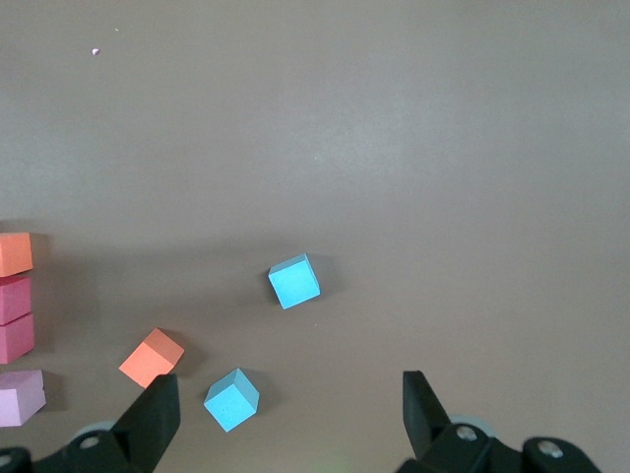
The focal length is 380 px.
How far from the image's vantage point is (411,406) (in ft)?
0.44

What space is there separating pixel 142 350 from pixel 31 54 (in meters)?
0.48

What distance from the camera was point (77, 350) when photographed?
634 mm

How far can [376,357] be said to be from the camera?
2.152 feet

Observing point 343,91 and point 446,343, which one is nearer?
point 343,91

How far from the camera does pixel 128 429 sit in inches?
4.43

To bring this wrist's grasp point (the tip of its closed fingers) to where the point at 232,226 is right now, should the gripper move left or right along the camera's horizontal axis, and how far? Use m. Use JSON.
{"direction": "left", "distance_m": 0.126}

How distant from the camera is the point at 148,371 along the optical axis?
1.915 ft

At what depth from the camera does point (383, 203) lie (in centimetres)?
62.0

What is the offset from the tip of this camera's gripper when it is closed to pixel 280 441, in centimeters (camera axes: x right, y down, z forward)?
(-5.5, 30.1, 50.7)

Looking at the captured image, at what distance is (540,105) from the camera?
607 mm

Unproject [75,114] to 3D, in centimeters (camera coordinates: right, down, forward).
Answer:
(-37.3, -19.0, 58.2)

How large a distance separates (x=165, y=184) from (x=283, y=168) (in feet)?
0.62

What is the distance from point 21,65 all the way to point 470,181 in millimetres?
717

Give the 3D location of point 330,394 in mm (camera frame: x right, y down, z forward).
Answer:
(22, 273, 662)

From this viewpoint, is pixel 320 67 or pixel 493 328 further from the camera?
pixel 493 328

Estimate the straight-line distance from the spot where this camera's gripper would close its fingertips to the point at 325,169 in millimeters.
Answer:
477

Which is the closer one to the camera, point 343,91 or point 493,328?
point 343,91

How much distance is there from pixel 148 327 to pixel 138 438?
0.57 m

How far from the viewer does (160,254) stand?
24.30 inches

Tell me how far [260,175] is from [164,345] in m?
0.31

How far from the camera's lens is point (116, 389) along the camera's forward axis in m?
0.65

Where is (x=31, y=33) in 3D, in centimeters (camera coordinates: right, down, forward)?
(-42.7, -30.4, 56.4)

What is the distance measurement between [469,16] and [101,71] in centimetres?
57.1

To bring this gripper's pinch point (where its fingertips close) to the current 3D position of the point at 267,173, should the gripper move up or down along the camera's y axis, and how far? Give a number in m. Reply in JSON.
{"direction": "up", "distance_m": 0.162}
